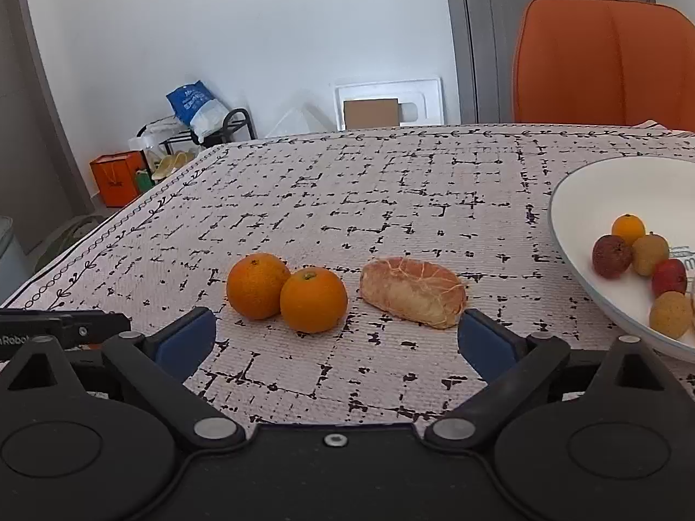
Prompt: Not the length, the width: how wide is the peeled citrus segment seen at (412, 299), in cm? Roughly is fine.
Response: 4 centimeters

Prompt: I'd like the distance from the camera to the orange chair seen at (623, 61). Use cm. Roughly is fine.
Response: 58 centimeters

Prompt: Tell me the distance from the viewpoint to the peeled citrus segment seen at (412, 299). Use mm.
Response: 221 millimeters

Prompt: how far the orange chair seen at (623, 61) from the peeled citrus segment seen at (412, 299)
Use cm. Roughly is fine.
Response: 70 centimeters

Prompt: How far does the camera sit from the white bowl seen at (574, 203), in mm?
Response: 236 millimeters

